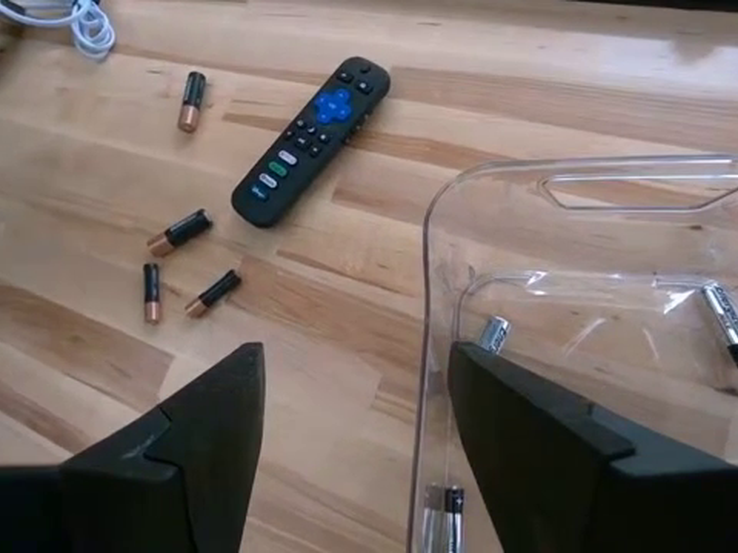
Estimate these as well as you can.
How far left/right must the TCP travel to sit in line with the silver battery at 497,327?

right: 9.3 centimeters

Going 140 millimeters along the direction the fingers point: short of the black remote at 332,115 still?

yep

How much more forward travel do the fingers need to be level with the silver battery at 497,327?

16.2 centimeters

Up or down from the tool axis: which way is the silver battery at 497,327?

down

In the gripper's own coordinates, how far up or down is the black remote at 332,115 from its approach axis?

up: 3.9 centimeters

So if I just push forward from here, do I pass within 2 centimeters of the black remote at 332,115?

nope

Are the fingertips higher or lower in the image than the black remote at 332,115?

lower

